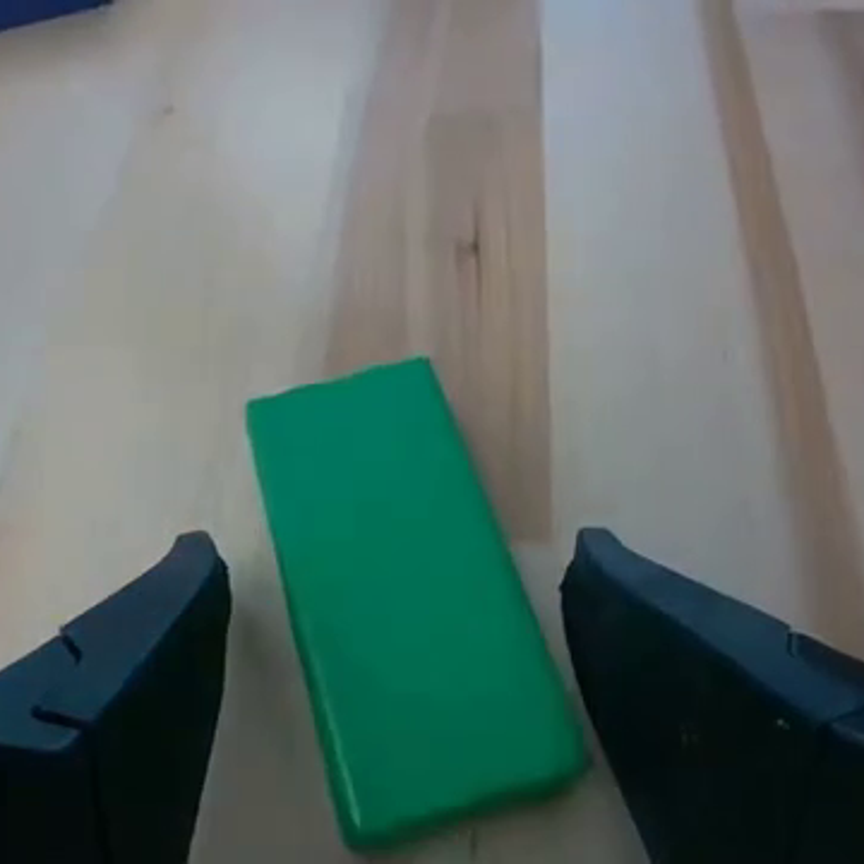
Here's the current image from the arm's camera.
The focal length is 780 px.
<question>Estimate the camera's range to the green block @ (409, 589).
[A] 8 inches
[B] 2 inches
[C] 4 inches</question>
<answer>[C]</answer>
